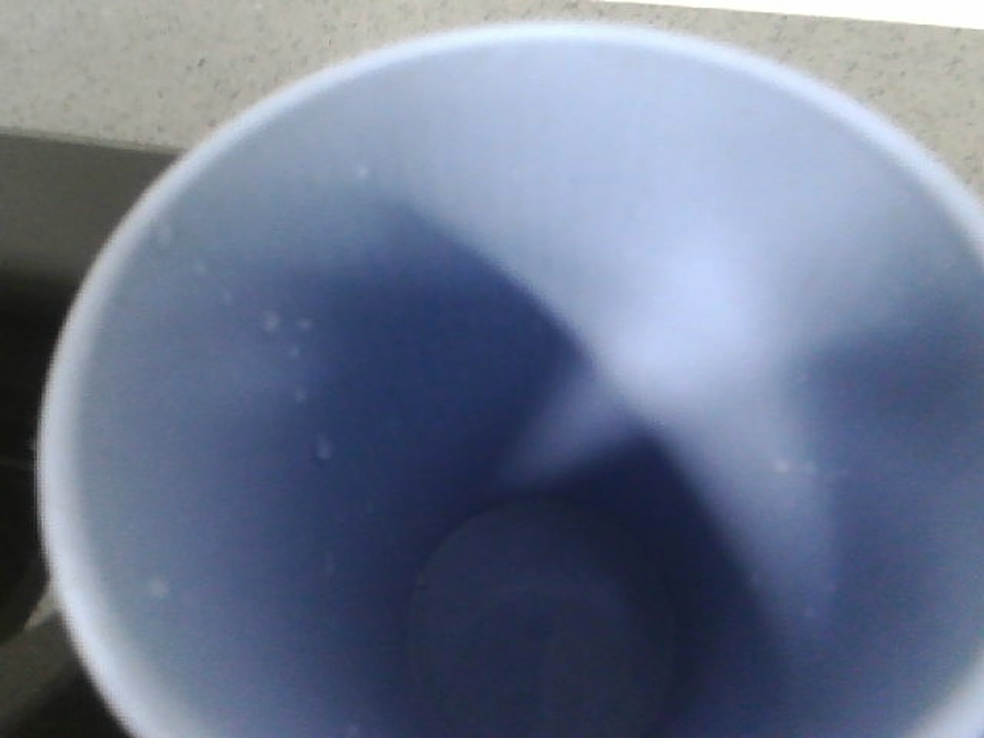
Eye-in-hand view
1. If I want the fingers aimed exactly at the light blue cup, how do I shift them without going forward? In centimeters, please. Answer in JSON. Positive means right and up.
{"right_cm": 1.7, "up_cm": 4.4}
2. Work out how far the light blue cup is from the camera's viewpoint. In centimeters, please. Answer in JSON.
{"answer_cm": 10.6}
